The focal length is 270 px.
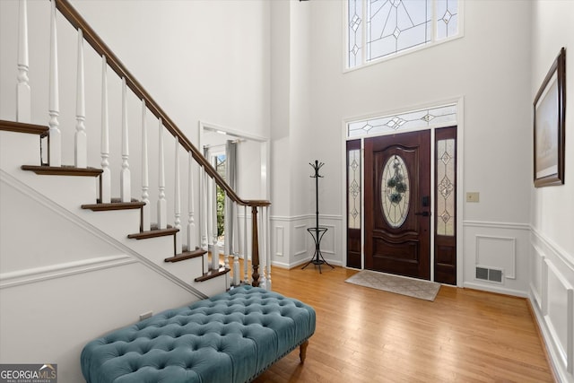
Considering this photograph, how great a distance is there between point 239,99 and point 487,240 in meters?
4.06

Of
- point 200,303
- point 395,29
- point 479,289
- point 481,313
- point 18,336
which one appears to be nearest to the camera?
point 18,336

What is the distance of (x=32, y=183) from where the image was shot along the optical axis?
144 cm

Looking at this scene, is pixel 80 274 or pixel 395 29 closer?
pixel 80 274

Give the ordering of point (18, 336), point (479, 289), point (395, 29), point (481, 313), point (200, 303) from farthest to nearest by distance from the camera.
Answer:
point (395, 29)
point (479, 289)
point (481, 313)
point (200, 303)
point (18, 336)

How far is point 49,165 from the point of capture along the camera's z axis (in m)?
1.50

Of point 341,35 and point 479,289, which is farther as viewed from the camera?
point 341,35

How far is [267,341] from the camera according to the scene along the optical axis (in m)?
1.63

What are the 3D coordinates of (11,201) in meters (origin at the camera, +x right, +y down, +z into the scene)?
(-1.45, 0.05, 1.40)

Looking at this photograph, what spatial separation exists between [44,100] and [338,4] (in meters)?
4.64

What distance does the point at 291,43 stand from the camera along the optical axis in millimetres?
4621

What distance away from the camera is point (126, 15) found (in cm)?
293

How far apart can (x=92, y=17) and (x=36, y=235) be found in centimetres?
239

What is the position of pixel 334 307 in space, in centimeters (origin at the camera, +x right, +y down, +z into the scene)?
(54, 133, 308)

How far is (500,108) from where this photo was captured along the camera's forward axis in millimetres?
3396

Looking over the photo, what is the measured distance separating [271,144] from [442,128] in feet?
8.85

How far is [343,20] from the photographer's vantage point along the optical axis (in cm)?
471

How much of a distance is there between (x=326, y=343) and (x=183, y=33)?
395cm

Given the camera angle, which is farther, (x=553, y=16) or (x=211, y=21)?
(x=211, y=21)

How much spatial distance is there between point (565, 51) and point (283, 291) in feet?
11.4

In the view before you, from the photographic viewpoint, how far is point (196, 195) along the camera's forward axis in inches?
146

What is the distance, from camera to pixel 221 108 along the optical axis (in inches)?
157

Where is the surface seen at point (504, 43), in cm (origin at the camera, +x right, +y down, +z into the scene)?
(274, -186, 337)
